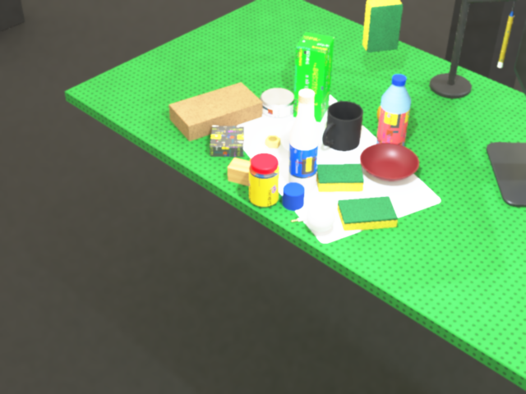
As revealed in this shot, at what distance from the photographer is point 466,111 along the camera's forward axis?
6.433 ft

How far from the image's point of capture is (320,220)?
158.6 cm

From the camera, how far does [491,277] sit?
1.531 meters

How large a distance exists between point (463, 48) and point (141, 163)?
4.248ft

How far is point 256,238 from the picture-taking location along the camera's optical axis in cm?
279.9

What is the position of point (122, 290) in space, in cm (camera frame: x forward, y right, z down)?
(260.2, -45.1, 30.1)

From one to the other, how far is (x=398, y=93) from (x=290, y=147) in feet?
0.906

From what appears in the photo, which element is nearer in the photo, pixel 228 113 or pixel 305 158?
pixel 305 158

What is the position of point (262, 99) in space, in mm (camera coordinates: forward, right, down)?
(1926, -1, -231)

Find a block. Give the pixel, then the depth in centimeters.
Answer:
(238, 171), 171.9 centimeters

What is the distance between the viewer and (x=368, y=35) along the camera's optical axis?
185.0 cm

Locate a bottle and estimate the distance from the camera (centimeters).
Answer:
(304, 144), 163.1 centimeters

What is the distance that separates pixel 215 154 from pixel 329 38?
1.217 feet

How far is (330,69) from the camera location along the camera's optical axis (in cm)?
189.1

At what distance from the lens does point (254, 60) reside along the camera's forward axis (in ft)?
7.000

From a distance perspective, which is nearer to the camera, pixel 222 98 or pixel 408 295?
pixel 408 295

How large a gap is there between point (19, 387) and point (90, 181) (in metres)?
0.936

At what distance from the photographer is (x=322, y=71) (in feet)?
5.990

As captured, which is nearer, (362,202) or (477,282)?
(477,282)
